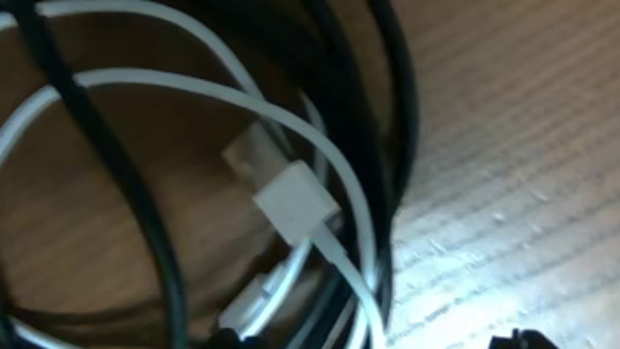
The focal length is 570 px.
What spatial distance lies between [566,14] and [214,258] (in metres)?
0.106

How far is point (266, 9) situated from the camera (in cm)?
13.3

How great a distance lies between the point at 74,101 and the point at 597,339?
148mm

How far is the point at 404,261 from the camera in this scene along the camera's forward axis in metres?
0.147

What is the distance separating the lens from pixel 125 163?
0.143 metres

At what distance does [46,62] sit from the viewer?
136mm

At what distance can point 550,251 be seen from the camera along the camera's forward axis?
0.477 ft

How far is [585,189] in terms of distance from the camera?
14.2 cm

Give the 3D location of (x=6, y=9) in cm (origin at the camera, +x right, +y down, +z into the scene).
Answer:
(-6.8, -3.7, 13.7)

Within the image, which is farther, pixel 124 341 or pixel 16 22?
pixel 124 341

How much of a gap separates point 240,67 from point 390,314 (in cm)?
7.4

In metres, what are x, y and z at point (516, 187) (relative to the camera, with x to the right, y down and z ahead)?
(0.053, 0.003, 0.142)

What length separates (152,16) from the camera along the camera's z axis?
0.137 metres

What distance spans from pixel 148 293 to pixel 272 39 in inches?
2.81

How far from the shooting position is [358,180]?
136 mm

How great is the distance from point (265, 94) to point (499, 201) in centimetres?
6.5

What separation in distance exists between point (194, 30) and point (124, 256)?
5.9 centimetres

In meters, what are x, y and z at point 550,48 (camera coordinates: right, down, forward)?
(0.059, -0.031, 0.134)

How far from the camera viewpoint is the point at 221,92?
0.134 meters

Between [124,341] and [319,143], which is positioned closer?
[319,143]
